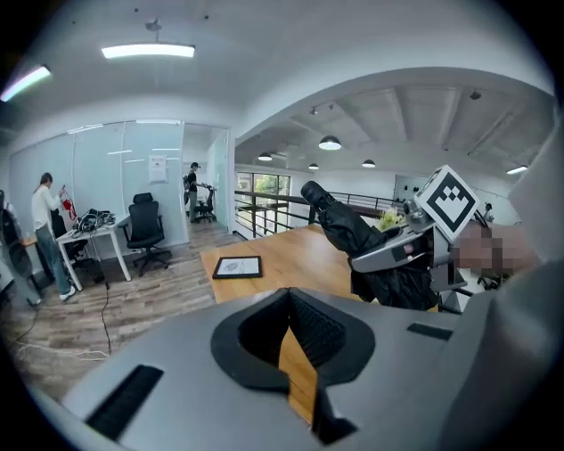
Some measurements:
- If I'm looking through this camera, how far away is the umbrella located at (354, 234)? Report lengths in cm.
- Its depth is about 18 centimeters.
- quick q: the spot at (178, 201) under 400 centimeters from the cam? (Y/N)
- Y
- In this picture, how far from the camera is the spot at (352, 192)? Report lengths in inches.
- 256 inches from the camera.
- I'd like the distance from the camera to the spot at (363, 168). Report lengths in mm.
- 5830 millimeters or so.
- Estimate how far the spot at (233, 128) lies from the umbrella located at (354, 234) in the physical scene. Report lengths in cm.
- It's about 318 centimeters.
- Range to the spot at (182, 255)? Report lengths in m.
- Depth: 1.92 meters.
